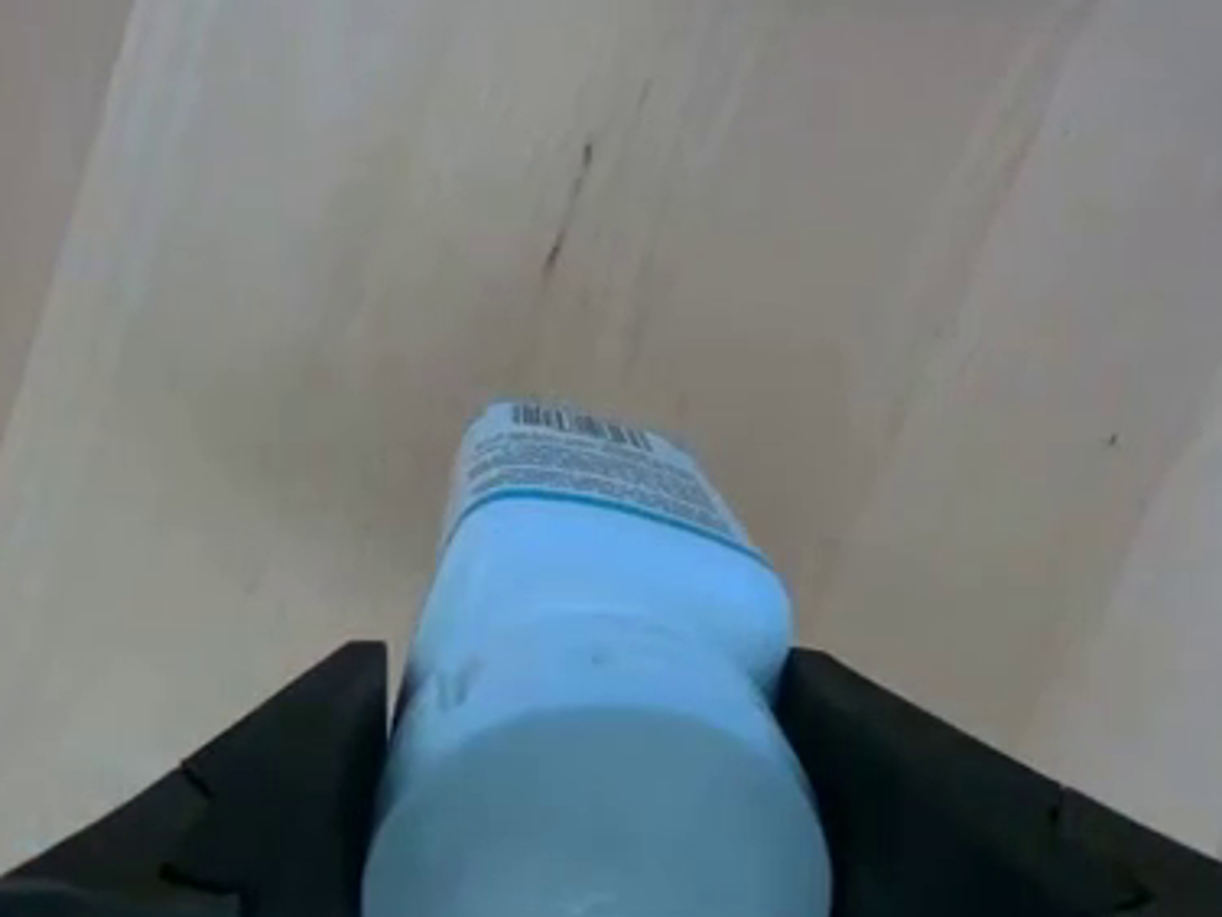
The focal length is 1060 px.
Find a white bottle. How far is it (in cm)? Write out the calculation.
Location: (593, 817)
Edges: (398, 718), (815, 803)
Apparent size = √((815 - 398)² + (803 - 718)²) = 426 px
True size ≈ 3.6 cm
Depth = focal length × true size / apparent size = 1060 × 3.6 / 426 = 9.0 cm
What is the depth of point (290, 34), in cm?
16.2
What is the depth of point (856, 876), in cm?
8.5
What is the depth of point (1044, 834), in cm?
6.7
